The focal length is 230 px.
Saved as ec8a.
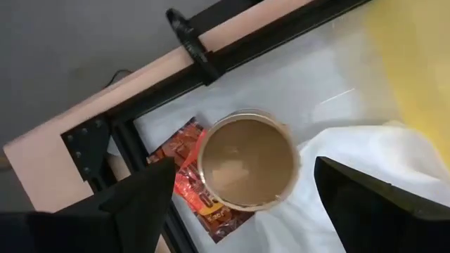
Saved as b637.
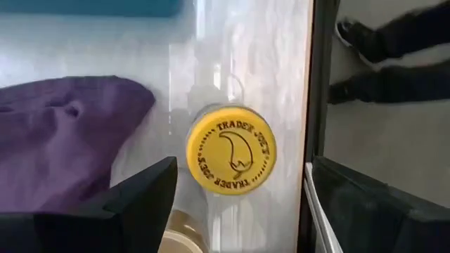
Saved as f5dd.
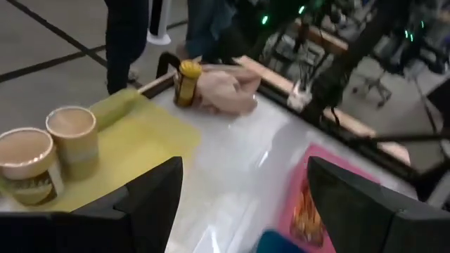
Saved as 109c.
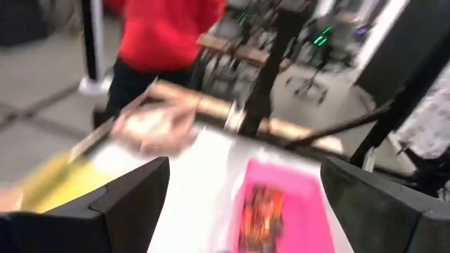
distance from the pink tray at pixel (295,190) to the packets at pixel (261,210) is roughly 5.5 in
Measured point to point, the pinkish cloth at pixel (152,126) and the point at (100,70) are 83.9 in apart.
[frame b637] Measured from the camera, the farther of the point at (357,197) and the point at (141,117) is the point at (141,117).
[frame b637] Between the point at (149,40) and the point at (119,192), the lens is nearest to the point at (119,192).
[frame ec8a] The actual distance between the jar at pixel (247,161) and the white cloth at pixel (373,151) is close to 4.7 in.
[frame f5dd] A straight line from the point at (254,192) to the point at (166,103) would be 11.6 in long.
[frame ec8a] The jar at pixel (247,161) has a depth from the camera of 5.2 in.
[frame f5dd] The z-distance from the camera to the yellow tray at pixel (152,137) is 18.7 in.
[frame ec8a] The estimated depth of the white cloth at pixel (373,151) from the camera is 7.2 in.
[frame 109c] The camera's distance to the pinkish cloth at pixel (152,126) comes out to 24.1 in.
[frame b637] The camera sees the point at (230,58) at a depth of 9.0 in.
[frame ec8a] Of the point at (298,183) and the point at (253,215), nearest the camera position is the point at (298,183).
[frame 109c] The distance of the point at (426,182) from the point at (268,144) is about 20.3 in.
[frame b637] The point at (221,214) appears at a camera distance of 9.8 in.
